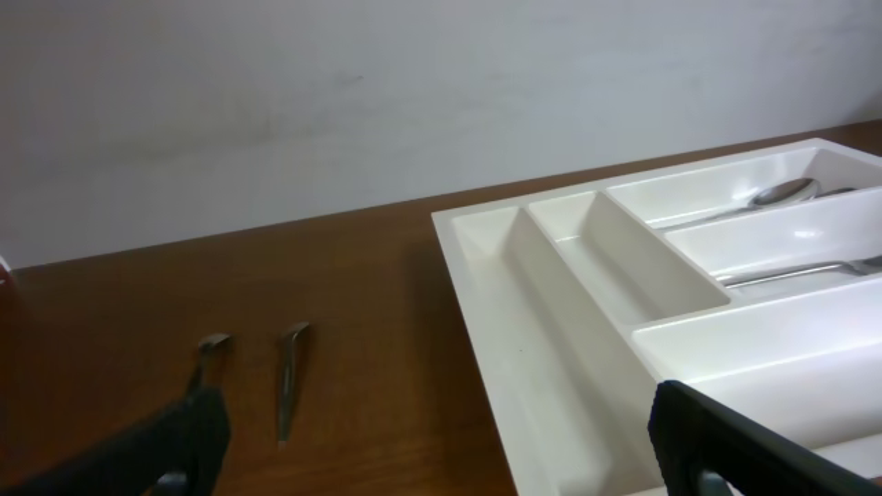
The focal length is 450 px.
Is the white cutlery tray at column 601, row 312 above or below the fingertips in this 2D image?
above
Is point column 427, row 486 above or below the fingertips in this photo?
below
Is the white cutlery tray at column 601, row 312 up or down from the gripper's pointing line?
down
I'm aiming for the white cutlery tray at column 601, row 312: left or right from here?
right
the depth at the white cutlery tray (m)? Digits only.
0.295
